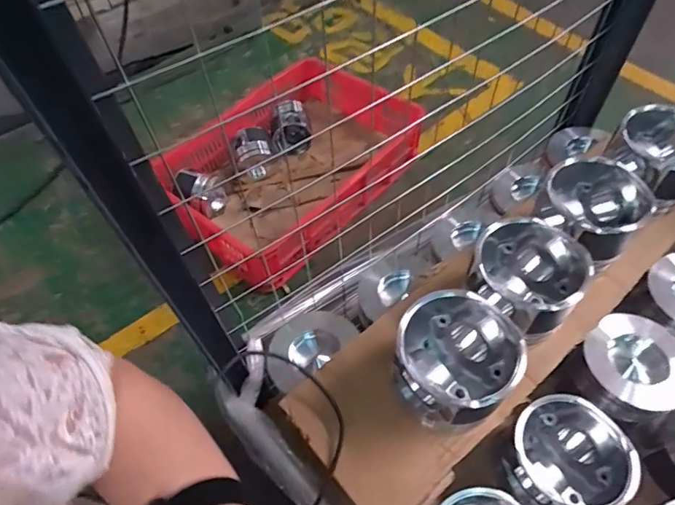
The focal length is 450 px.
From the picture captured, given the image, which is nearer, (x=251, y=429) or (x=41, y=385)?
(x=41, y=385)

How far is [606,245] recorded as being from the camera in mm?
500

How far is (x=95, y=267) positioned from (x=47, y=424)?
3.279ft

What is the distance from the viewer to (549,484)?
0.431 metres

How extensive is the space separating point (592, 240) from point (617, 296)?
3.77 inches

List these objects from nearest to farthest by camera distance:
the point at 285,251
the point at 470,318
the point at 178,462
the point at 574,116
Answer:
the point at 178,462
the point at 470,318
the point at 574,116
the point at 285,251

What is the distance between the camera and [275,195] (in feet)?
3.967

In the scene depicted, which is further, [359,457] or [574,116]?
[574,116]

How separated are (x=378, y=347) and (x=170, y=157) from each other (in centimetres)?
83.3

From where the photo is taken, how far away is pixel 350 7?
1.645m

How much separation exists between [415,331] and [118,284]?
864 mm

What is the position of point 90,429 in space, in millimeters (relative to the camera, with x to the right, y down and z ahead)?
(-129, 93, 231)

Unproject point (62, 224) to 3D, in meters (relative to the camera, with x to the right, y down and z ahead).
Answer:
(-0.708, -0.070, 1.161)

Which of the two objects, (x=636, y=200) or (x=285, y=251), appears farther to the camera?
(x=285, y=251)

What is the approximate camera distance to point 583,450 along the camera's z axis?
0.476 meters

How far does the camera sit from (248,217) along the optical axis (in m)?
1.192

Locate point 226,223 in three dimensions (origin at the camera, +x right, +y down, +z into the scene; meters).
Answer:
(-0.289, -0.075, 1.173)

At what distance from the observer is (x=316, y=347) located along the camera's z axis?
541mm

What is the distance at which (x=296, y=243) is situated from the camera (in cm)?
102.3

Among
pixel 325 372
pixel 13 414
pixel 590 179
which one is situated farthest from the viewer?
pixel 590 179

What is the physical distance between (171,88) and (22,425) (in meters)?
1.509

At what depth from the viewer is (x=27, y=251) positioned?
1145mm

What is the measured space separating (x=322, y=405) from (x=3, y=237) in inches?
43.73
